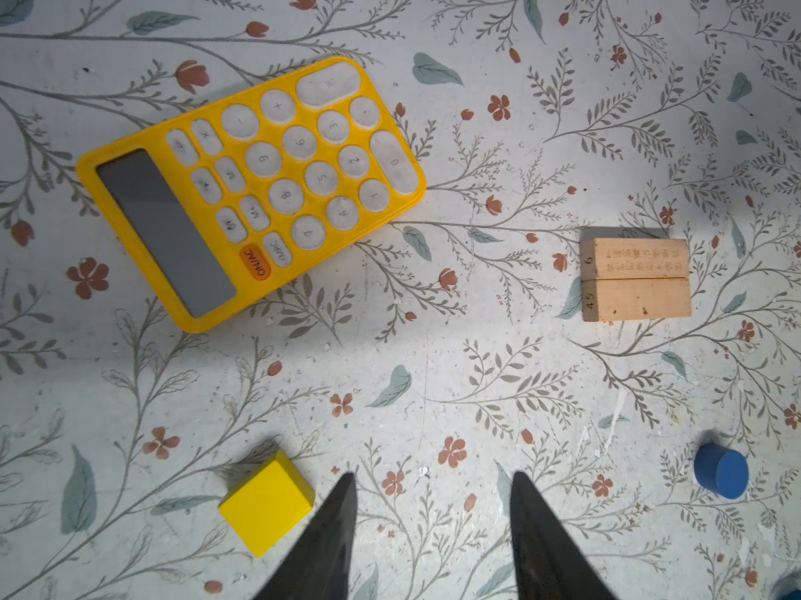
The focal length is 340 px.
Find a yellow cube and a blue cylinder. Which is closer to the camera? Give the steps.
Yellow cube: at (270, 503), depth: about 15.7 cm
Blue cylinder: at (720, 465), depth: about 22.4 cm
Comparison: 15.7 < 22.4
Closer to the camera: yellow cube
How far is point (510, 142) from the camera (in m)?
0.217
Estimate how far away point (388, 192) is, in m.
0.183
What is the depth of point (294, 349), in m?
0.177
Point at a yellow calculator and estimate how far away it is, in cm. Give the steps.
Pixel: (233, 194)
Edges: (129, 252), (381, 102)
Apparent size = sqrt((381 - 129)^2 + (252 - 102)^2) = 293 px
Physical size: about 13.9 cm
Depth = focal length * physical size / apparent size = 340 * 13.9 / 293 = 16.1 cm
